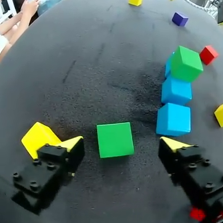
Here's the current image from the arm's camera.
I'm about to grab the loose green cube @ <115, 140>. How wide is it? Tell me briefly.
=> My estimate is 0.032 metres.
